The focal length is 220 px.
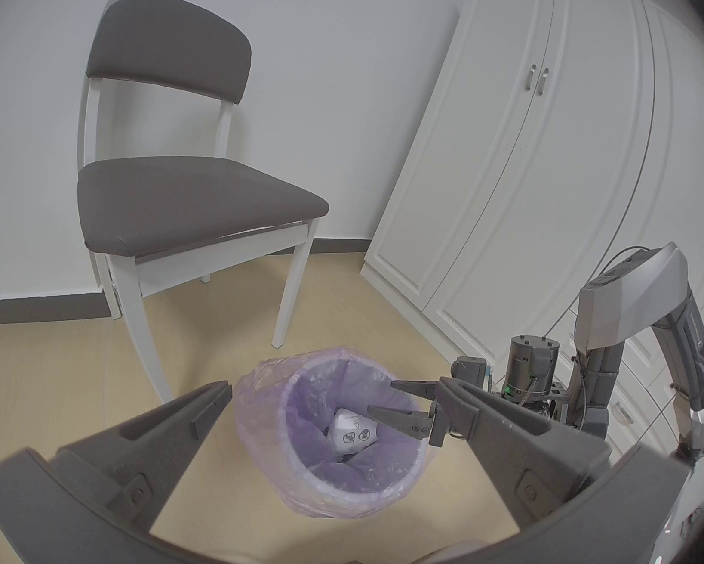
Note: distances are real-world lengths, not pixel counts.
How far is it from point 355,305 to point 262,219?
0.701 metres

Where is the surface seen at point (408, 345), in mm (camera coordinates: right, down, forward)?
(221, 246, 846)

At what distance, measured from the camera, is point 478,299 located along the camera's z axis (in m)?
0.737

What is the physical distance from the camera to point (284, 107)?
0.638 m

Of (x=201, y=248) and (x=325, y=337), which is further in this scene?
(x=325, y=337)

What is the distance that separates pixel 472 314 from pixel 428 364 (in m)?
0.243

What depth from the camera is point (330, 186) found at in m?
0.983

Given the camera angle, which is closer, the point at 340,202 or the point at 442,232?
the point at 442,232

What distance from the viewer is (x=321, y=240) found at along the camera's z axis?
1148 mm

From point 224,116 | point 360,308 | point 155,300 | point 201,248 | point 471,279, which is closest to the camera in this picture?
point 201,248

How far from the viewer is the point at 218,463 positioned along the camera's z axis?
315mm

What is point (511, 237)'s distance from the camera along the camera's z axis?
633 millimetres

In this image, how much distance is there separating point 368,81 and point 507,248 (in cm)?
85.6

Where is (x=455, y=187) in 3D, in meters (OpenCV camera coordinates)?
(0.384, -0.340, 0.745)

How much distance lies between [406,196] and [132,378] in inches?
43.26

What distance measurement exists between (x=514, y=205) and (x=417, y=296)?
1.636 feet

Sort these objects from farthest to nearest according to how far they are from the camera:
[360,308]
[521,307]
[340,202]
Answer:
[340,202] > [360,308] > [521,307]

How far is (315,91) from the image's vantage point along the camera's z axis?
2.170 feet

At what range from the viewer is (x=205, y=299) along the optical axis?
638mm

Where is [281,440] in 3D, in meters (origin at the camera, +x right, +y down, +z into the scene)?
(-0.081, 0.193, 0.227)

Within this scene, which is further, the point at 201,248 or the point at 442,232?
the point at 442,232

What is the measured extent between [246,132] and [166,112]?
0.278 metres

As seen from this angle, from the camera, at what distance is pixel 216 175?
31.9 cm
